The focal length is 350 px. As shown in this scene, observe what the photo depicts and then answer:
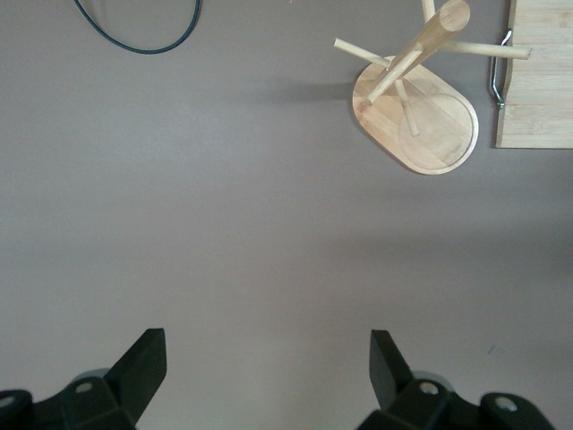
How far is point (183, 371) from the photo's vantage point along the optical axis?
654 mm

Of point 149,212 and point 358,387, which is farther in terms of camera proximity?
point 358,387

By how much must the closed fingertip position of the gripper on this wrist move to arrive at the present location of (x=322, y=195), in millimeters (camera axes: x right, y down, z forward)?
(67, -101, 424)

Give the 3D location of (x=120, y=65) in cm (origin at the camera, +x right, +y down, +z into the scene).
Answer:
(-27.8, -25.2, 56.6)

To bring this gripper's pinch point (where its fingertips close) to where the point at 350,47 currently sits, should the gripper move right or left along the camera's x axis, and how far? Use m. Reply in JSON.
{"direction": "right", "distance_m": 0.083}

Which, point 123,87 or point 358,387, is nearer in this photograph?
point 123,87

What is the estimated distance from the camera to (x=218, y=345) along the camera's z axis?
2.105 feet

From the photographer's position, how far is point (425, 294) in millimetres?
610

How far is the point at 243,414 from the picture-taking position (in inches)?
26.16

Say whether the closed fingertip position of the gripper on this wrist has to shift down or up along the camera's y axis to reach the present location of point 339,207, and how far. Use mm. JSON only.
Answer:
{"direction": "up", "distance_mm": 82}

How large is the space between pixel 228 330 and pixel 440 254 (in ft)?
1.316

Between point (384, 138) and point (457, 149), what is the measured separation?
0.121 m

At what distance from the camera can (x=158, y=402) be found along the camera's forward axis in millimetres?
667

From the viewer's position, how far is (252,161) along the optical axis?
58.4cm

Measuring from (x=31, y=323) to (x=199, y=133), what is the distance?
484 millimetres

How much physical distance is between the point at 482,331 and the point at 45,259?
0.801 metres

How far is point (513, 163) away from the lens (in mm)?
567

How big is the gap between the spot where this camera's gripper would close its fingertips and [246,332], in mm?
498

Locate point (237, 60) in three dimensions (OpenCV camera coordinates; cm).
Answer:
(-8.4, -25.6, 55.8)

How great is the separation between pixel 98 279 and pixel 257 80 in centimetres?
45.3

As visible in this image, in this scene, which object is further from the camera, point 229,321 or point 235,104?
point 229,321

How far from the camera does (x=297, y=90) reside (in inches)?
22.14

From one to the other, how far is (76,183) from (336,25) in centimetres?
51.1

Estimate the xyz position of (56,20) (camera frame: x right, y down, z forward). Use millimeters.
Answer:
(-377, -322, 559)

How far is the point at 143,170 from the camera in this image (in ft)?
1.947
